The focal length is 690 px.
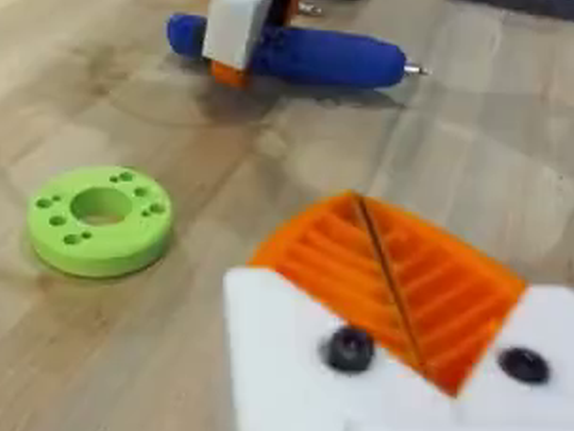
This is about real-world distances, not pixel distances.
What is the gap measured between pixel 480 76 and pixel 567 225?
0.713 feet

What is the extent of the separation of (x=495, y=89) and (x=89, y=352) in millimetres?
454

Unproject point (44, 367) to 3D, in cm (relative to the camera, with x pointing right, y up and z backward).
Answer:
(-12.2, -7.7, -33.8)

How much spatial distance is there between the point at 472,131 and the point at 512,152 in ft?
0.12

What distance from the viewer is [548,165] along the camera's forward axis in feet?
1.84

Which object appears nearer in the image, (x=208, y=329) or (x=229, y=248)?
(x=208, y=329)

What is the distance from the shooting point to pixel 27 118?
1.670 ft

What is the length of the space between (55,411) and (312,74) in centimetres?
35.4

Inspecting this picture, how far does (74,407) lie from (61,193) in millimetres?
144

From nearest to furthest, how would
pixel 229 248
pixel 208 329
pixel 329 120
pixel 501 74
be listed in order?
1. pixel 208 329
2. pixel 229 248
3. pixel 329 120
4. pixel 501 74

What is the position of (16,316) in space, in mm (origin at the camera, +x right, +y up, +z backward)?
(-146, -55, -359)

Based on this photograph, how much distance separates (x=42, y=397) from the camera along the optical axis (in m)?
0.33

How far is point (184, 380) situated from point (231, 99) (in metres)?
0.29

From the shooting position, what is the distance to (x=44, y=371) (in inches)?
13.23

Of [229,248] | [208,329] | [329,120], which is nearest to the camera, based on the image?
[208,329]

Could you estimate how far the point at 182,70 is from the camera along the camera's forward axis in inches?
23.70

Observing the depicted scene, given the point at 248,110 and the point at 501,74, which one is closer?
the point at 248,110

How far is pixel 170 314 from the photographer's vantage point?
1.244ft

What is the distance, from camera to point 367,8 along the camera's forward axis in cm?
77.2

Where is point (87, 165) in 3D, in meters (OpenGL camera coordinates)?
(-0.141, 0.035, -0.474)

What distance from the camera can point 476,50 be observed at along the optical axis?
2.349 ft

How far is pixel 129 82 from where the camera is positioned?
0.57 metres
